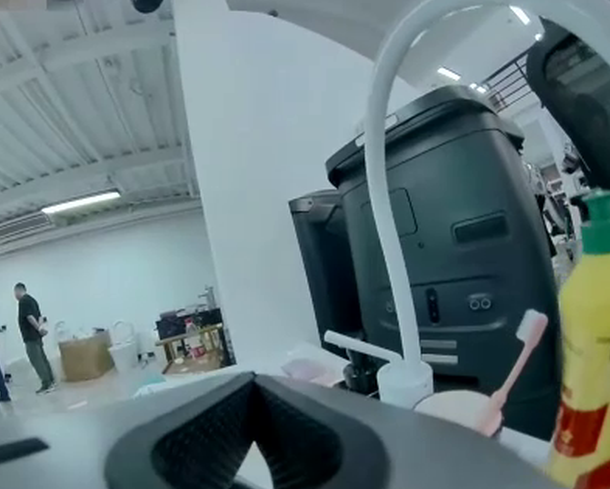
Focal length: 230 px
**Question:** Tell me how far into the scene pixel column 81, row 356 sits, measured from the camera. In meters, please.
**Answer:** 2.2 m, roughly.

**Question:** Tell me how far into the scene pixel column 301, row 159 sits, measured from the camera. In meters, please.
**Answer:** 1.7 m, roughly.

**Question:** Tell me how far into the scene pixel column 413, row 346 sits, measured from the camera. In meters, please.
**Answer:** 0.2 m, roughly.

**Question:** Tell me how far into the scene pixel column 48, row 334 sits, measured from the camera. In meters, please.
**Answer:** 2.2 m, roughly.

